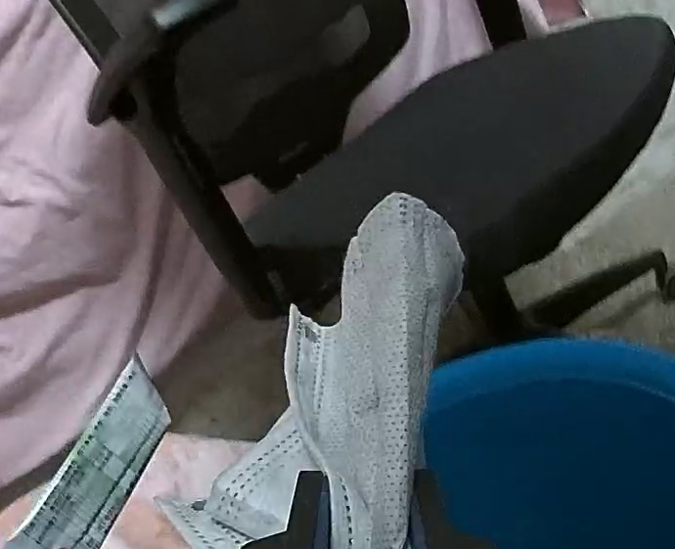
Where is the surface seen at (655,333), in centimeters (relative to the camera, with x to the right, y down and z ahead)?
(52.7, 8.8, 89.6)

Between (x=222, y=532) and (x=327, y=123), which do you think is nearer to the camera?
(x=222, y=532)

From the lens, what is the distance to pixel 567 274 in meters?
1.124

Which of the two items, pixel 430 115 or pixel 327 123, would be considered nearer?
pixel 430 115

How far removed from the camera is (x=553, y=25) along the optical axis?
3.092 ft

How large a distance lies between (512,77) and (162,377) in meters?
0.906

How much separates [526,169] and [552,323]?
476mm

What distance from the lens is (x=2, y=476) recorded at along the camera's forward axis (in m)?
1.068

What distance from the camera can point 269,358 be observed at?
122.7 cm

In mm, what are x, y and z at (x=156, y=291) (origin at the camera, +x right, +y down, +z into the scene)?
(-330, 27, 1063)

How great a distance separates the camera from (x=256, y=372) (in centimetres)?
123.4

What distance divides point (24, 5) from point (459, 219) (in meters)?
0.907

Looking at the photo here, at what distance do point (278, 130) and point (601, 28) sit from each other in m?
0.438

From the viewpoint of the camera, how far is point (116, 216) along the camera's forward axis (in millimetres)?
1011

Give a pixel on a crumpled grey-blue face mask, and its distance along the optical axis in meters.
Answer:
(389, 385), 0.116 meters

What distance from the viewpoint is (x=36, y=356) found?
1.039 m

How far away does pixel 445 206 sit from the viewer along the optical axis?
0.416m

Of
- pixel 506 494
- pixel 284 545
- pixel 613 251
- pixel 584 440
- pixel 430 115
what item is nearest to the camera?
pixel 284 545
